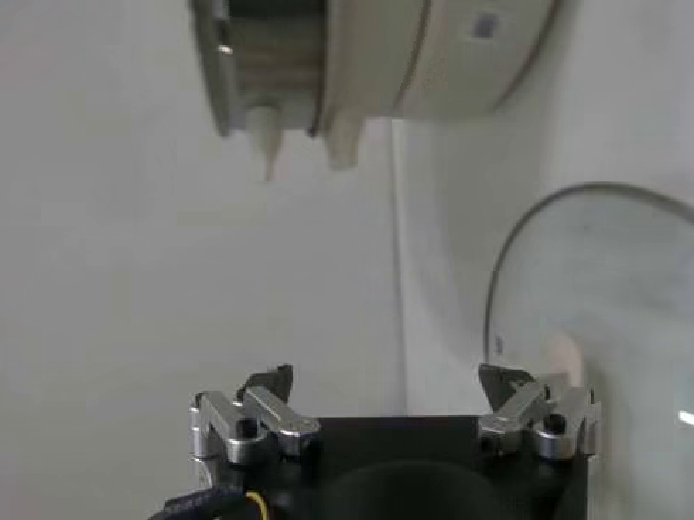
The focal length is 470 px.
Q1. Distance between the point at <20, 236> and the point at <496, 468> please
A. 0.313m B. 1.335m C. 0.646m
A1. C

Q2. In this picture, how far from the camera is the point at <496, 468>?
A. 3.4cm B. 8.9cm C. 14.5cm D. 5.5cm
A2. C

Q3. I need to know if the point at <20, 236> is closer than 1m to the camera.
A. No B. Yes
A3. B

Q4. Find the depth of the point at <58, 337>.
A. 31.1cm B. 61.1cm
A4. B

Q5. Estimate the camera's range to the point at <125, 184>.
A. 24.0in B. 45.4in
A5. A

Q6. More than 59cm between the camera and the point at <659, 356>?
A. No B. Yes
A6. A

